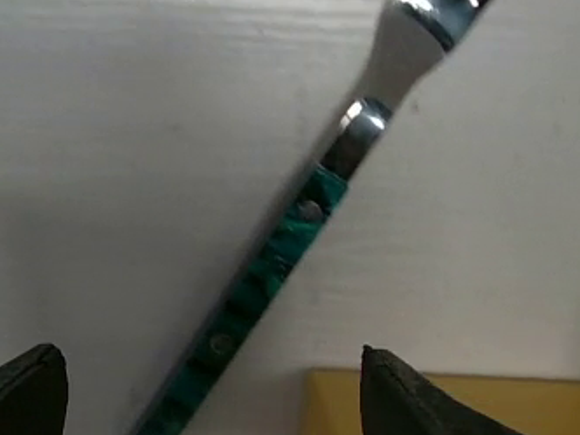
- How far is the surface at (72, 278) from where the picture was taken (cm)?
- I'd estimate 19.4 centimeters.
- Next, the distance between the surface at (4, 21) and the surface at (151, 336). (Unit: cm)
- Straight line: 9.6 centimeters.
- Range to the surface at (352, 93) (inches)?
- I'd estimate 7.6 inches.
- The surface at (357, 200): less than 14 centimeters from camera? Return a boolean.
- False
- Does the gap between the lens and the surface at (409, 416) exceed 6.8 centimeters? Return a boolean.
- True
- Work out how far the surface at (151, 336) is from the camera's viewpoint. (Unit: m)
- Close to 0.203 meters.
